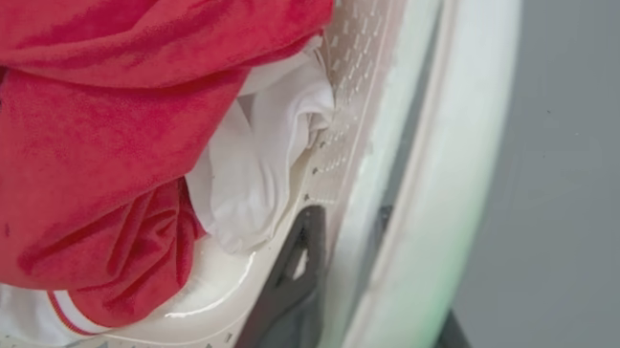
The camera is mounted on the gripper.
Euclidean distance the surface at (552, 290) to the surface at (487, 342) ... 74 mm.
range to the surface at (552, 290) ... 396 mm.
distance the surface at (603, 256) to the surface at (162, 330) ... 369 mm.
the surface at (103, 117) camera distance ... 265 mm.
